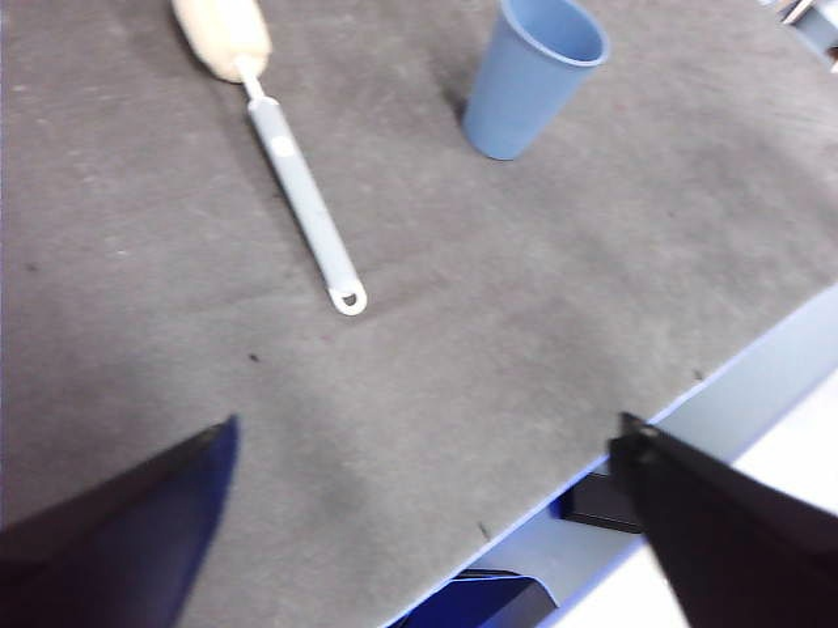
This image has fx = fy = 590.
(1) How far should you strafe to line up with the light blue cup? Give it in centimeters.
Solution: 6.4 centimeters to the right
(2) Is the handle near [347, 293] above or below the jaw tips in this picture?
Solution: above
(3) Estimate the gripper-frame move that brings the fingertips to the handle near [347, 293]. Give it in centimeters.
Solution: 5.0 centimeters to the left, 4.4 centimeters down and 23.1 centimeters forward
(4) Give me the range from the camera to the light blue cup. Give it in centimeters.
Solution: 43.9 centimeters
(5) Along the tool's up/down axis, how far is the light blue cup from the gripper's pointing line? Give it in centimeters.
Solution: 6.8 centimeters up
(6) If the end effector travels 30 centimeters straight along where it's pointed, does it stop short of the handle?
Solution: nope
